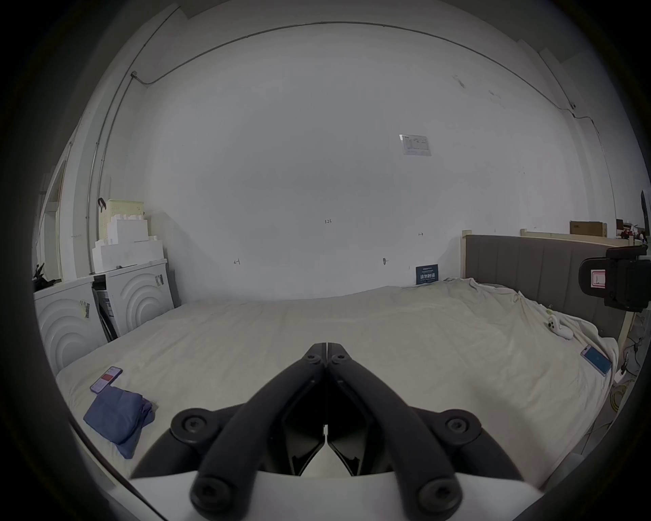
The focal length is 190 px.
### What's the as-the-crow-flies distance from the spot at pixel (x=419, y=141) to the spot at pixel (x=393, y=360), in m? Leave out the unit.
1.339

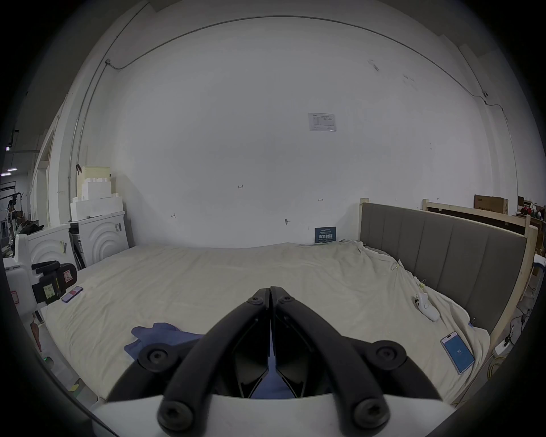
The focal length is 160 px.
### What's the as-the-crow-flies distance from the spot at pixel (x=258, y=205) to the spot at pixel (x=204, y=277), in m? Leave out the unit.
0.669

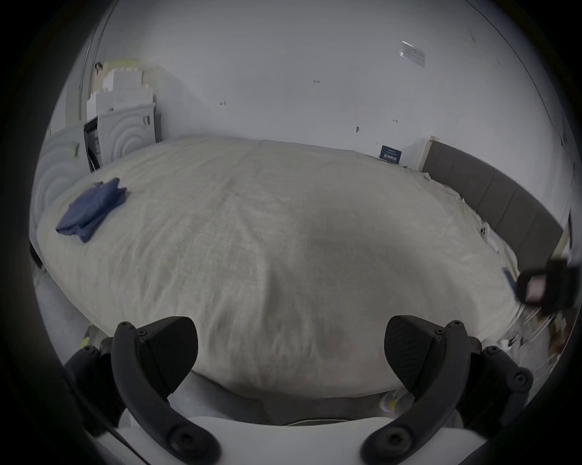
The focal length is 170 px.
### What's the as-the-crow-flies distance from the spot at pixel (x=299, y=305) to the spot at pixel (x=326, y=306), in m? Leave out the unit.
0.032

